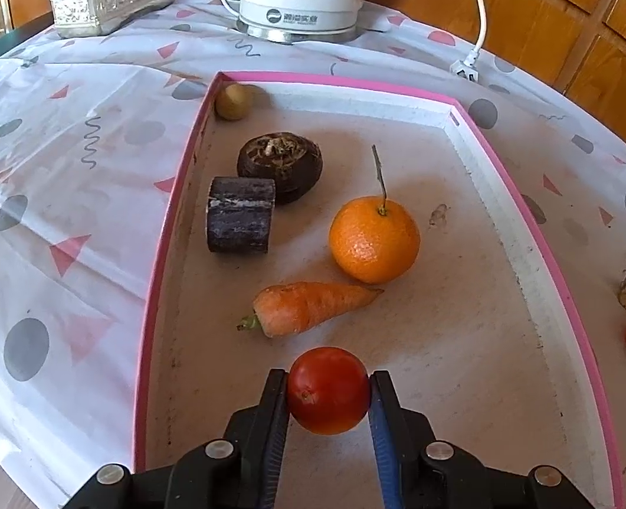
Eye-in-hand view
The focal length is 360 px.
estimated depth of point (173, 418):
12.1 centimetres
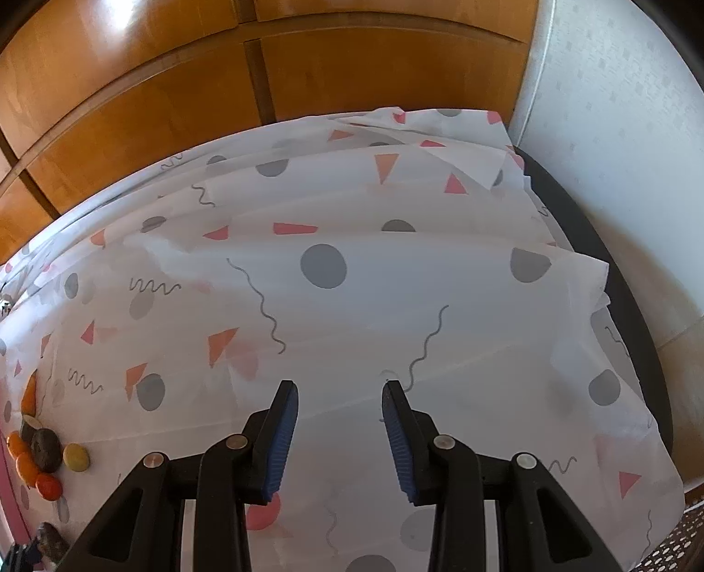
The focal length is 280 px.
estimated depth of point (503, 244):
16.4 centimetres
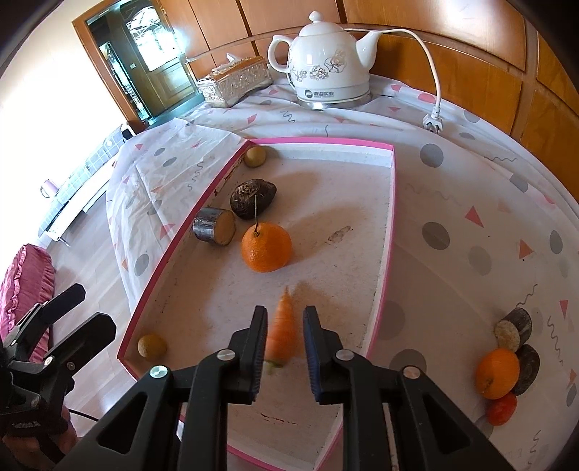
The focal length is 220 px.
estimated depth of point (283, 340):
14.2 centimetres
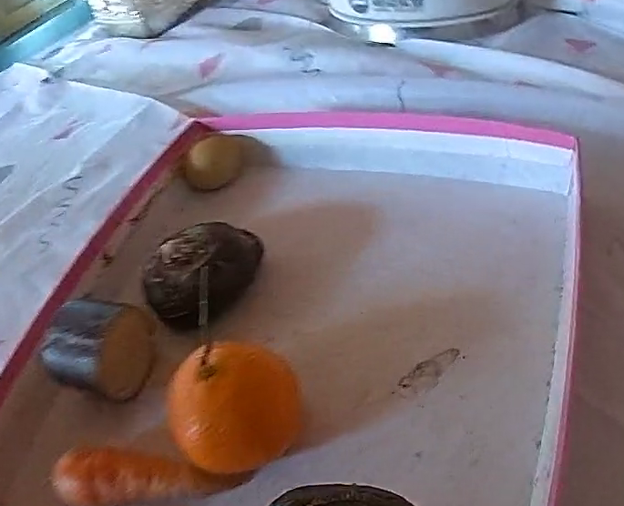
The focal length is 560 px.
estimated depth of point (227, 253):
20.9 centimetres
